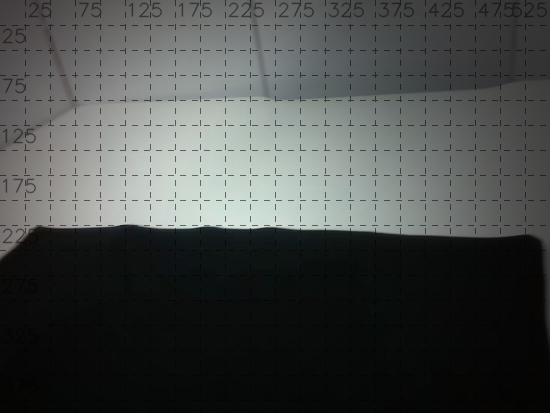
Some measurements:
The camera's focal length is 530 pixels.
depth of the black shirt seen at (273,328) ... 16 inches
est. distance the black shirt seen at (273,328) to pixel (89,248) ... 10 inches
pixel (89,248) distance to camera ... 22 inches
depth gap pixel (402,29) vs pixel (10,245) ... 8 inches
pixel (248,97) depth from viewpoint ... 37 inches
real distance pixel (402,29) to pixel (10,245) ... 24 inches
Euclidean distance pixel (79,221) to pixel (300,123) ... 14 inches
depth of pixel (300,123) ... 31 inches
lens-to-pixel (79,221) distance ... 25 inches
